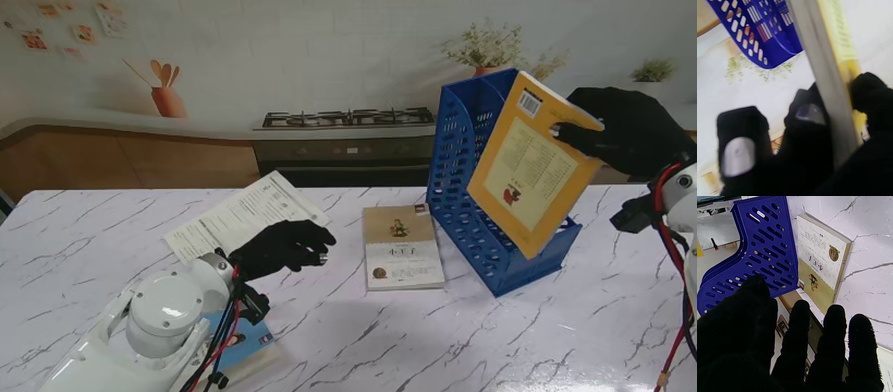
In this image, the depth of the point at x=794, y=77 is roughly 22.7 in.
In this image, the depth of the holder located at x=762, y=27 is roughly 14.0 in.
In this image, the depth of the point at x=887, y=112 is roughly 2.6 in.
